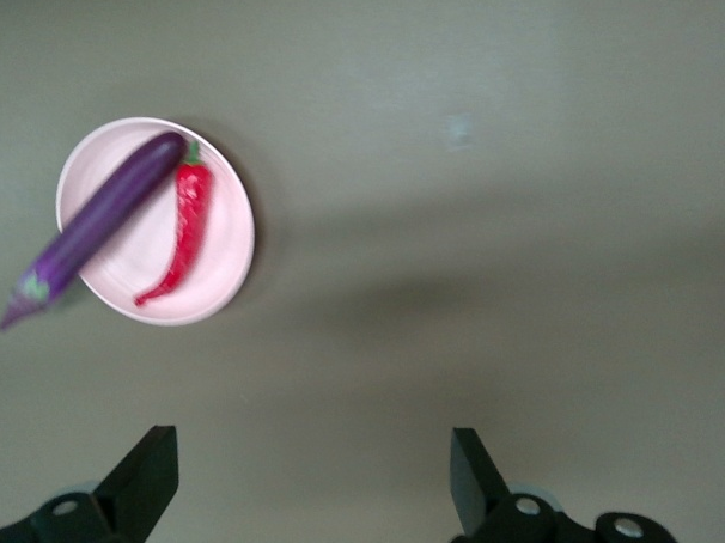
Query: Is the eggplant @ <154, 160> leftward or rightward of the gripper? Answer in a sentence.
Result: The lateral correction needed for the eggplant @ <154, 160> is to the left.
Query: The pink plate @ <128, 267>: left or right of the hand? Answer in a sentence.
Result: The lateral correction needed for the pink plate @ <128, 267> is to the left.
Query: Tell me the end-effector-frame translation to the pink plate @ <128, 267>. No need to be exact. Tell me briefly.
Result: Move 8 inches left, 1 inch up and 12 inches forward.
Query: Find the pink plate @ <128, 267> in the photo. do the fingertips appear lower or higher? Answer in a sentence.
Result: In the photo, the fingertips appear lower than the pink plate @ <128, 267>.
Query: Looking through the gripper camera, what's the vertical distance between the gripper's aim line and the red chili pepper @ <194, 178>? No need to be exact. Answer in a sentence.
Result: The up/down offset of the red chili pepper @ <194, 178> from the tool axis, in the gripper's frame, is 4 inches up.
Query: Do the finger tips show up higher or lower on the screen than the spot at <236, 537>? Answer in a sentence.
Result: The finger tips are higher in the shot.
